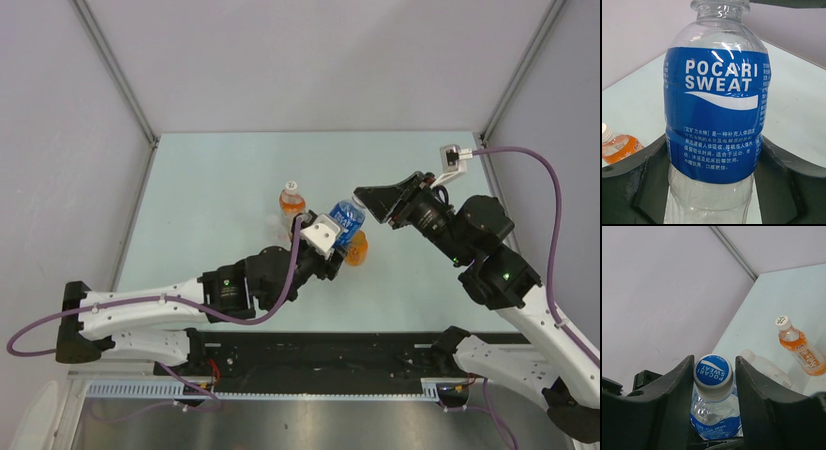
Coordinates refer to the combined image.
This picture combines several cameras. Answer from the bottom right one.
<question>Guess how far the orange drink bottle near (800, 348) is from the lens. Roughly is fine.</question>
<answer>around 40 cm</answer>
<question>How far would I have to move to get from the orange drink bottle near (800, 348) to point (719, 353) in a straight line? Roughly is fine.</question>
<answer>around 49 cm</answer>
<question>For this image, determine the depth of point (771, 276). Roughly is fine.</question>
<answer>around 90 cm</answer>
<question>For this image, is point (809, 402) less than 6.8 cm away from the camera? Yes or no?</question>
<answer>yes</answer>
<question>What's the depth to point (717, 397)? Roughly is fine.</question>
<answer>around 14 cm</answer>
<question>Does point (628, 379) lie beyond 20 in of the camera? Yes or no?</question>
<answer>yes</answer>
